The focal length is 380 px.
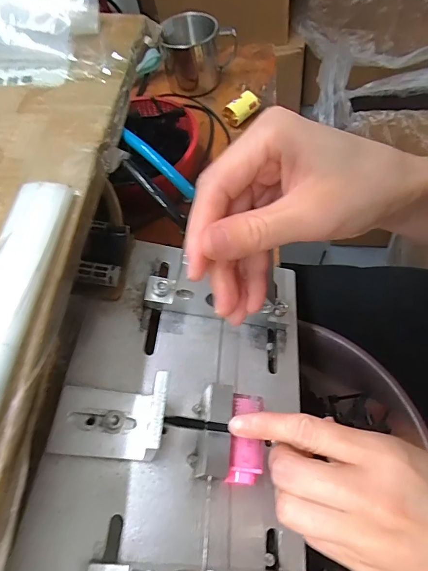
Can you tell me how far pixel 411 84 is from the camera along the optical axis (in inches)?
36.09

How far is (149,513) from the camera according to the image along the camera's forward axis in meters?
0.22

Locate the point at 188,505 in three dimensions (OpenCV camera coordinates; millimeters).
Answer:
(-15, 126, 223)

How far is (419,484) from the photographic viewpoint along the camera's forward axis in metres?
0.17

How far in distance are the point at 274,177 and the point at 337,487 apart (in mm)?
144

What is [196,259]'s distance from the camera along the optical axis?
157mm

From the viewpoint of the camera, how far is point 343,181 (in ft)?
0.52

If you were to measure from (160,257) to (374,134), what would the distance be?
2.406 ft

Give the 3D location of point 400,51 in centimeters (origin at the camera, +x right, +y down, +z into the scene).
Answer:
(62.3, -78.2, 121.1)

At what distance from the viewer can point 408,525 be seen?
0.532 ft

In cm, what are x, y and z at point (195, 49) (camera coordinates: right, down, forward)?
(-2.2, -27.8, 43.1)

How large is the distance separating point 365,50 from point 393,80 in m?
0.39

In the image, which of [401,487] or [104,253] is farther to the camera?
[104,253]

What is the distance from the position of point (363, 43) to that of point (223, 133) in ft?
3.73

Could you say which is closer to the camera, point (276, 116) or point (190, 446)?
point (276, 116)

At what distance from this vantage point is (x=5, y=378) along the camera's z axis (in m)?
0.15

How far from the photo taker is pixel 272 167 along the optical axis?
16.3cm

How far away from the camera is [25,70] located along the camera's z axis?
0.27 meters

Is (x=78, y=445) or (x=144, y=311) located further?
(x=144, y=311)

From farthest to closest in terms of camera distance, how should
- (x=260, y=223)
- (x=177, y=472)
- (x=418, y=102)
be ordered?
1. (x=418, y=102)
2. (x=177, y=472)
3. (x=260, y=223)

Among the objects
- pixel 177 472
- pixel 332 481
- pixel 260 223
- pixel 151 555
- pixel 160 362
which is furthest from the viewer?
pixel 160 362

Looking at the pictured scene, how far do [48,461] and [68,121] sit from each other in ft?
0.67

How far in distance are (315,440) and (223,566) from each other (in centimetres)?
8.8
